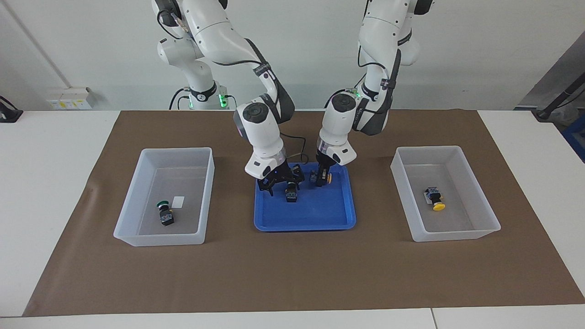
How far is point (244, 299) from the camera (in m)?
0.792
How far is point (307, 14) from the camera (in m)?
1.535
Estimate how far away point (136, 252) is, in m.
0.864
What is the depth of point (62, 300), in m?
0.779
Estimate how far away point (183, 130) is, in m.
1.167
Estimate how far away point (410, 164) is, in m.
1.071
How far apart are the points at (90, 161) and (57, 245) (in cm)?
32.3
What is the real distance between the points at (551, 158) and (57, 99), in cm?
271.0
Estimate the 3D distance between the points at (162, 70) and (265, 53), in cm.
65.9
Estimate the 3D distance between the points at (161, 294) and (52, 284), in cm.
31.5
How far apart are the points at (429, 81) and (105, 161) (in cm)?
196.0
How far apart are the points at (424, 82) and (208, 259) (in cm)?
181.6
